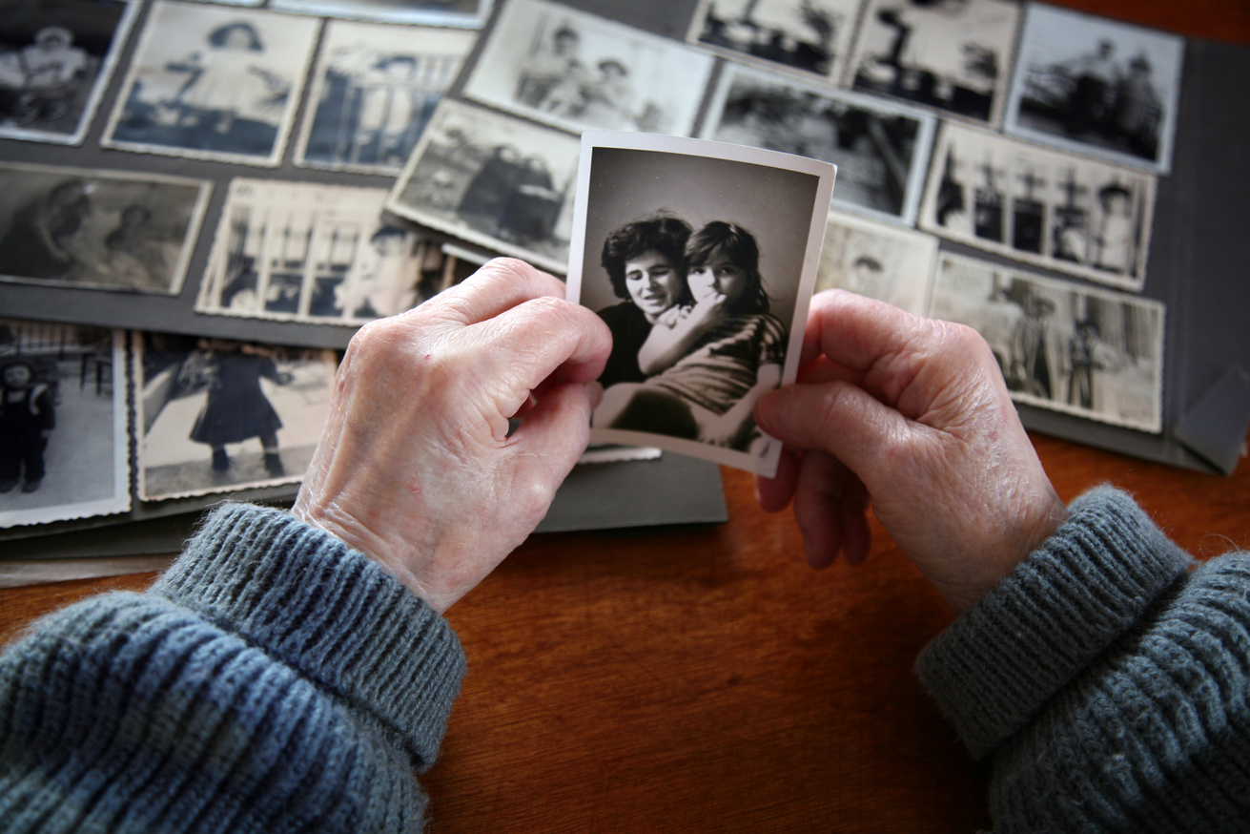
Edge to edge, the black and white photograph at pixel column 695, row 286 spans 7.6 cm.
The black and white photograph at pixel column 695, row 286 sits 29.1 cm from the camera.
